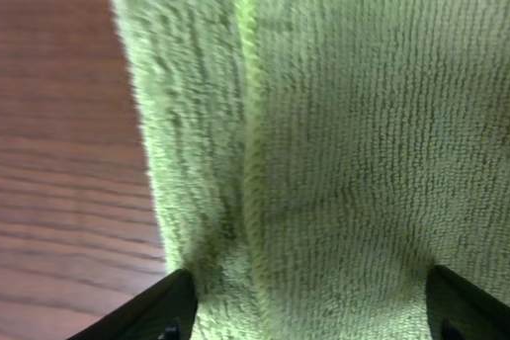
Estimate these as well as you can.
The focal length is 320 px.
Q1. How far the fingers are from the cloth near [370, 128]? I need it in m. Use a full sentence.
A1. The cloth near [370, 128] is located 0.054 meters from the end effector's fingertips.

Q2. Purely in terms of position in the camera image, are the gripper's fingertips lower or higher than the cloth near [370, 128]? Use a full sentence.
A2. The gripper's fingertips are lower in the camera image.

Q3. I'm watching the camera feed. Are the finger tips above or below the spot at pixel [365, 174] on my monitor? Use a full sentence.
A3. The finger tips appear below the spot at pixel [365, 174] in the picture.

